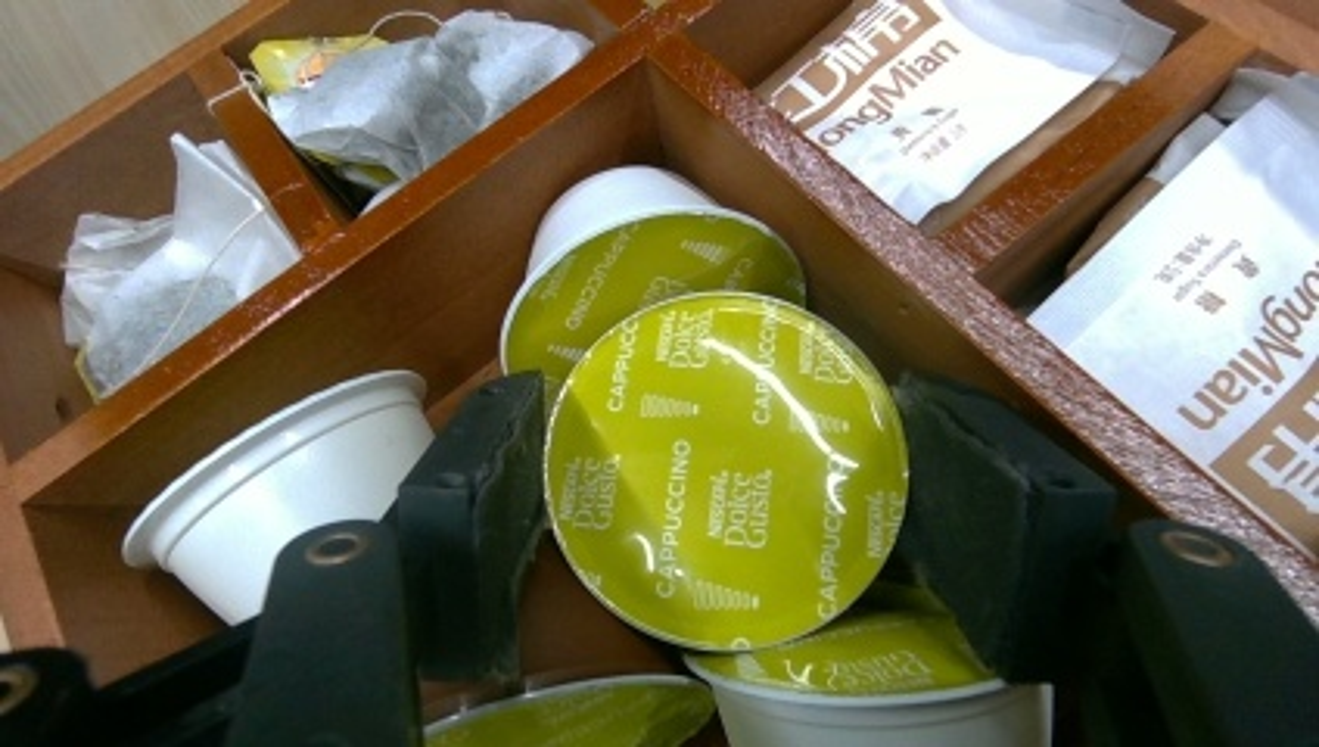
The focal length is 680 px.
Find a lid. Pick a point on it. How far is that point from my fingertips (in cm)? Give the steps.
Where the fingertips would meet: at (711, 412), depth ≈ 11.2 cm
Lid: at (726, 446), depth ≈ 9.8 cm
Ahead = object depth − fingertip depth = 9.8 − 11.2 = -1.4 cm
Right of the fingertips ≈ 0.1 cm
Down from the fingertips ≈ 0.4 cm
Straight-line distance = √(ahead² + right² + down²) = √((-1.4)² + 0.1² + 0.4²) = 1.5 cm
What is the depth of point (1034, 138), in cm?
11.1
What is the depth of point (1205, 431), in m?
0.09
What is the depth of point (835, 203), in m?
0.10
